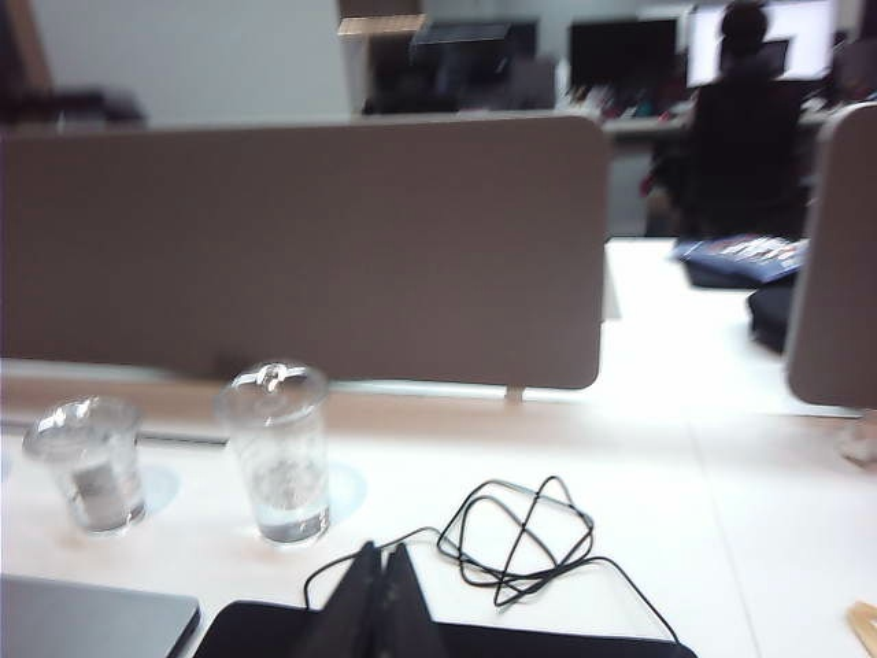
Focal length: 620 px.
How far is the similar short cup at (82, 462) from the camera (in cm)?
57.2
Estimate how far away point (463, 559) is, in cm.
53.3
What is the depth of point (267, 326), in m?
0.779
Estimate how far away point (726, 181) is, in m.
2.892
